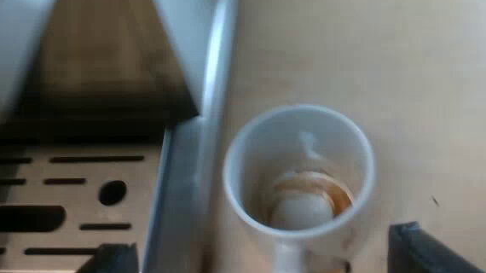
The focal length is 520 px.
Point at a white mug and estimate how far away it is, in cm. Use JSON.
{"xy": [300, 139], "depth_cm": 32.4}
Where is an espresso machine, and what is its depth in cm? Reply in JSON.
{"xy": [103, 38], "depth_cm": 29.0}
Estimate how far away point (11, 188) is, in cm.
34.9
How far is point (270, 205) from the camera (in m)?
0.369
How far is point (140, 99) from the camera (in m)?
0.345
